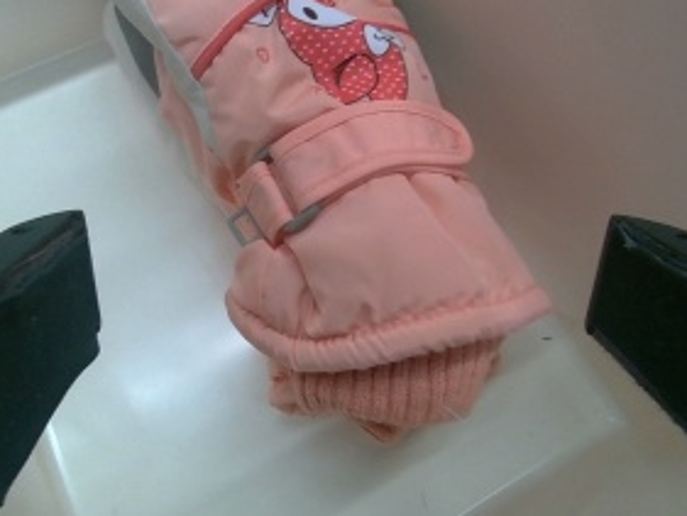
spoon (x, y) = no spoon visible
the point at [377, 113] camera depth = 0.15m
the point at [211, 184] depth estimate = 0.17m
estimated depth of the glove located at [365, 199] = 0.14m
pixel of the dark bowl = not visible
